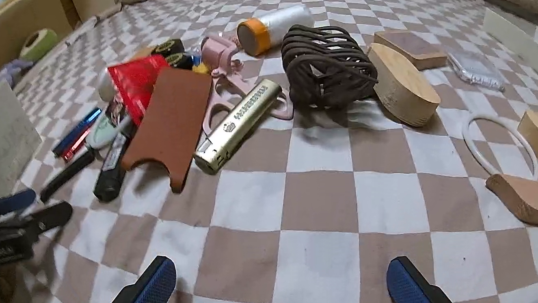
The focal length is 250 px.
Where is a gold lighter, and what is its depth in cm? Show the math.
Position in the image: (240, 125)
Endpoints: (227, 116), (249, 135)
Size in the image = √((249 − 227)² + (135 − 116)²) = 29 px
True size ≈ 2.0 cm
Depth = focal length × true size ÷ size in the image = 250 × 2.0 ÷ 29 = 17.2 cm
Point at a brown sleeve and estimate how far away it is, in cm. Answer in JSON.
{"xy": [171, 127], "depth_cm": 16.0}
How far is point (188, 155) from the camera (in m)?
0.16
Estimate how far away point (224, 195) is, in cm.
14.2
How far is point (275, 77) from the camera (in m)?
0.21
